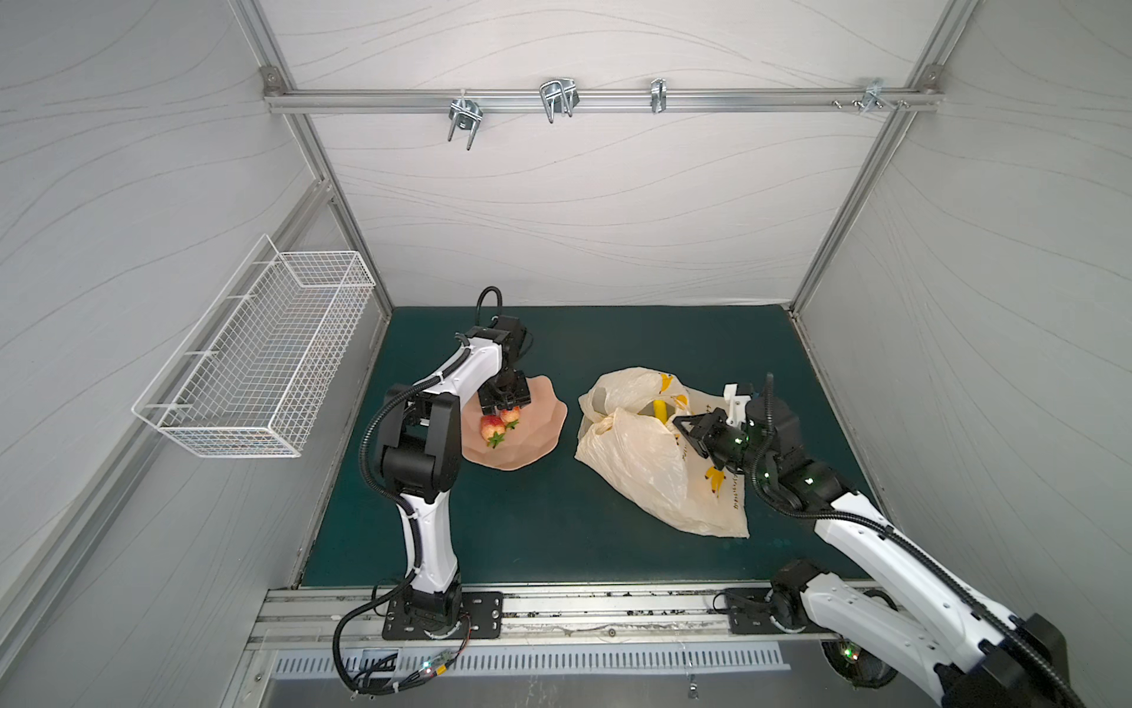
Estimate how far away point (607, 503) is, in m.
0.878
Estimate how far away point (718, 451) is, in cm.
68.8
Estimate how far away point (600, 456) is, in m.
0.819
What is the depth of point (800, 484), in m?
0.567
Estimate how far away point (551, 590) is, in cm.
78.2
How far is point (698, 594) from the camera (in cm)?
78.9
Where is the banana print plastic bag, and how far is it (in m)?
(629, 432), 0.764 m
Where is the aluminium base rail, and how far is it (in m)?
(679, 616), 0.764 m
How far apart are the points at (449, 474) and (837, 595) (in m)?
0.566
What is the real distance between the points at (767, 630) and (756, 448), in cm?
36.5
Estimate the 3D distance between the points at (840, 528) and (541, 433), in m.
0.601
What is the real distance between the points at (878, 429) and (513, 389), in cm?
80.9
